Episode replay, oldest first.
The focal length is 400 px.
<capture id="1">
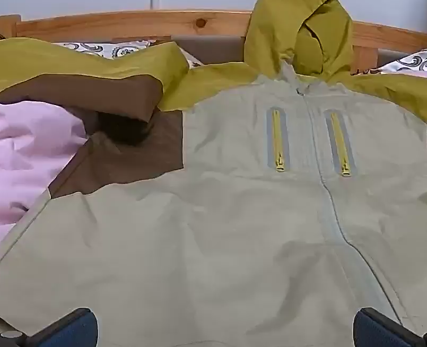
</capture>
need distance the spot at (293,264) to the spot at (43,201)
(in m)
0.227
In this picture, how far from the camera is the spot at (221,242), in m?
0.339
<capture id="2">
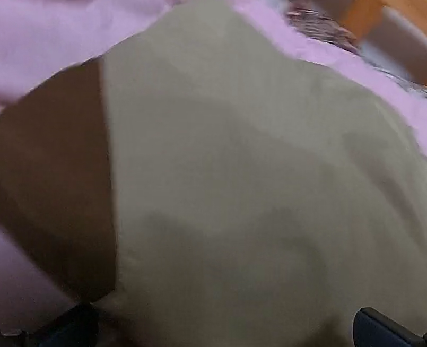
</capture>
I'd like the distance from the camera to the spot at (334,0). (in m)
0.556
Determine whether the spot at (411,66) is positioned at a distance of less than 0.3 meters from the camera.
no
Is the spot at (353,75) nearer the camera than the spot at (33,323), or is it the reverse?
spot at (33,323)
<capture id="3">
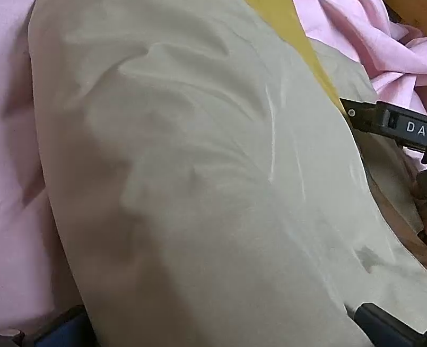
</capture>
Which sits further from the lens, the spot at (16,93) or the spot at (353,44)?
spot at (353,44)
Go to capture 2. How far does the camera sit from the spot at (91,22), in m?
0.234
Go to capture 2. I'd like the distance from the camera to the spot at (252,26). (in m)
0.341
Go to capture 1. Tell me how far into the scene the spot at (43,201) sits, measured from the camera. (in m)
0.334
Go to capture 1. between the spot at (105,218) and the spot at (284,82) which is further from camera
spot at (284,82)
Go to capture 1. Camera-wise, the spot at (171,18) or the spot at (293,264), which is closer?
spot at (293,264)
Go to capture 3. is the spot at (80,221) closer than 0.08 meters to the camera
no
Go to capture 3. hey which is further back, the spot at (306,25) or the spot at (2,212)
spot at (306,25)
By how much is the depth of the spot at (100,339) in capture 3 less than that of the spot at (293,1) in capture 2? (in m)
0.390
